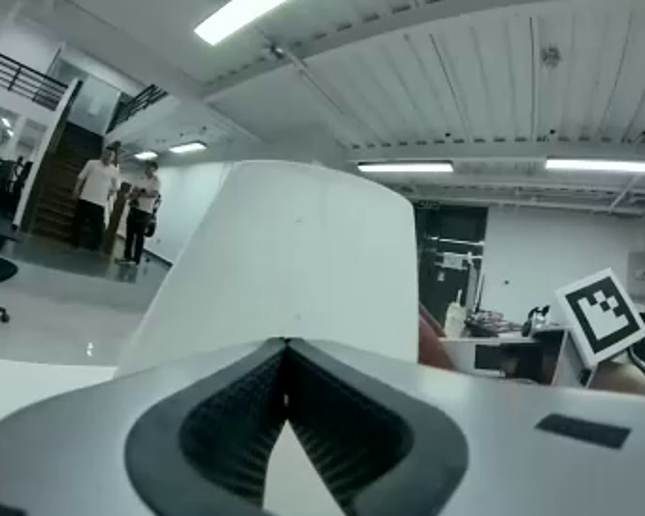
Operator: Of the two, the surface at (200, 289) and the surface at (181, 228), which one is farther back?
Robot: the surface at (181, 228)
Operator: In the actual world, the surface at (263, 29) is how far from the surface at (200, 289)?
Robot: approx. 2.66 m
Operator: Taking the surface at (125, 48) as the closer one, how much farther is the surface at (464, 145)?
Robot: approx. 1.13 m
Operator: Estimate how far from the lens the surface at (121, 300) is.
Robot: approx. 2.83 m
